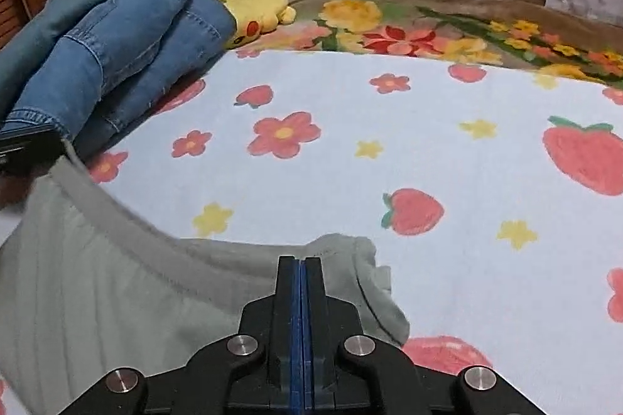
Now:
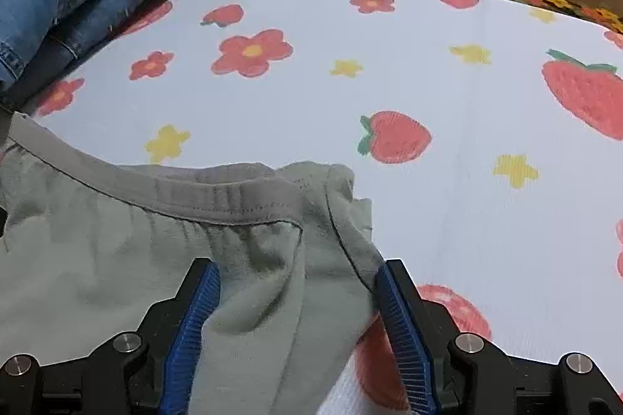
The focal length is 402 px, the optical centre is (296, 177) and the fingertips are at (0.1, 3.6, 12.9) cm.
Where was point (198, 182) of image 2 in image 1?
[243, 255]
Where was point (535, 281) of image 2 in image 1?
[533, 328]
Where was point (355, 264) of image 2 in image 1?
[376, 315]
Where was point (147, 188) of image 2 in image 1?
[198, 257]
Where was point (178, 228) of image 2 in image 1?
[225, 295]
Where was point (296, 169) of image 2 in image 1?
[327, 240]
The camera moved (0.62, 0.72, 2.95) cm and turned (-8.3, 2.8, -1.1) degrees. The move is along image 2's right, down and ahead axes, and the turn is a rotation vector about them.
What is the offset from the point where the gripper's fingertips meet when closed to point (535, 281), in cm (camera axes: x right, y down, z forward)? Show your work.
In image 1: (533, 328)
Lens distortion: too large to triangulate
Depth ≈ 12.2 cm
Right of the camera ≈ 8.6 cm
Down from the camera ≈ 3.7 cm
From the fingertips = (right, down, depth) − fingertips = (8.6, 3.7, 12.2) − (0.1, 3.6, 12.9) = (8.5, 0.1, -0.7) cm
Between the fingers? no
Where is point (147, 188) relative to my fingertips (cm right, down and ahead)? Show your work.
In image 1: (198, 257)
Lens distortion: too large to triangulate
Depth ≈ 15.9 cm
Right of the camera ≈ -6.2 cm
Down from the camera ≈ 0.4 cm
From the fingertips = (right, down, depth) − fingertips = (-6.2, 0.4, 15.9) − (0.1, 3.6, 12.9) = (-6.3, -3.2, 3.0) cm
Between the fingers? no
